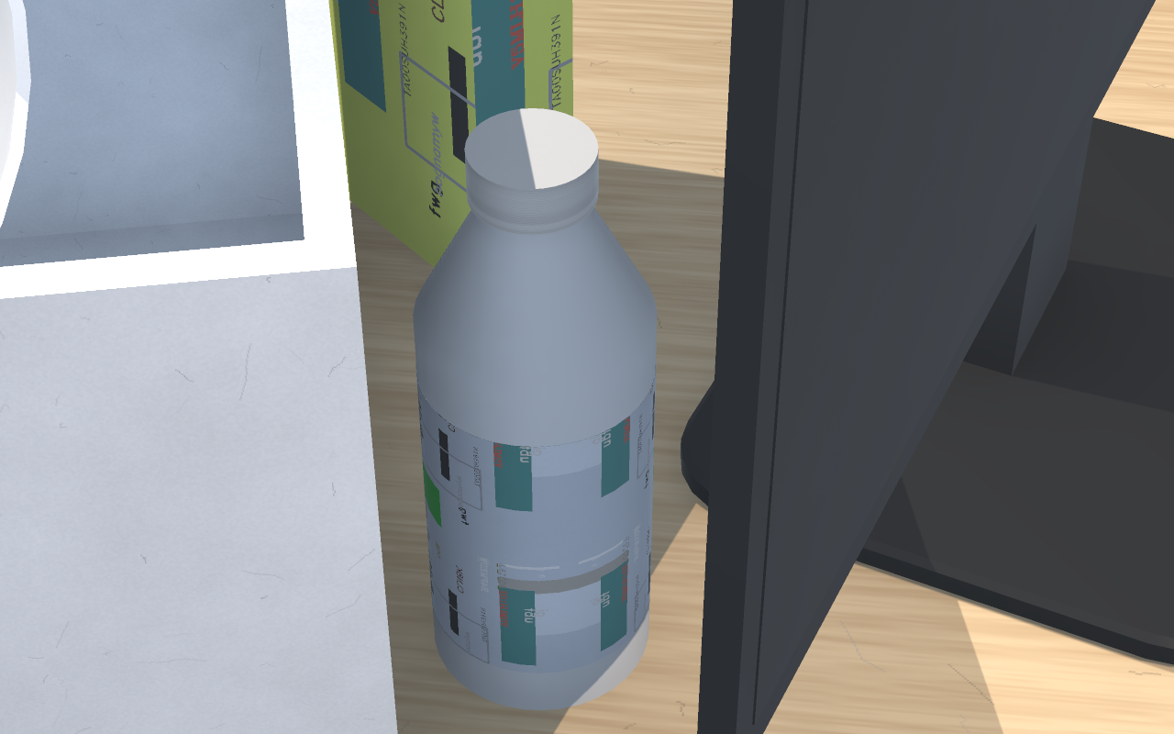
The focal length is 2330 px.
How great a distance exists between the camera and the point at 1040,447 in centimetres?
66.9

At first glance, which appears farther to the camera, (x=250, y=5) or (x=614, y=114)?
(x=614, y=114)

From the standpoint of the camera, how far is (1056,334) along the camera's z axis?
705 millimetres

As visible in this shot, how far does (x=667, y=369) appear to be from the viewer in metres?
0.708

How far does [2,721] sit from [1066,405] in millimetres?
340

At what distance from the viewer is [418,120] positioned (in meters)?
0.707

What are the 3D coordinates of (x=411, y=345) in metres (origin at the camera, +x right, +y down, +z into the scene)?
(-0.054, -0.007, 0.716)

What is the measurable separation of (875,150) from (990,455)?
0.887ft

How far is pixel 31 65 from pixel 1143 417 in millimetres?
348

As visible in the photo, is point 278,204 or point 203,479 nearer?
point 203,479

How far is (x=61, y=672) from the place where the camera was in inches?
18.10

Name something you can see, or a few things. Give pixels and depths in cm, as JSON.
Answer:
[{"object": "bottle", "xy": [537, 425], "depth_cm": 54.1}]

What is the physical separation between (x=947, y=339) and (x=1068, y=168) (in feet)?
0.548

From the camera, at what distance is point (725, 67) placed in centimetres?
82.5

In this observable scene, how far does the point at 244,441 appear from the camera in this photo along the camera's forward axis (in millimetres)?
425

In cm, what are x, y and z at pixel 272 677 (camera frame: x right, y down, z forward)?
(-6.3, 6.3, 47.0)

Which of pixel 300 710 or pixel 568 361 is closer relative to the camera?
pixel 300 710

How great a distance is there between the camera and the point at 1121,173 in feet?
2.503
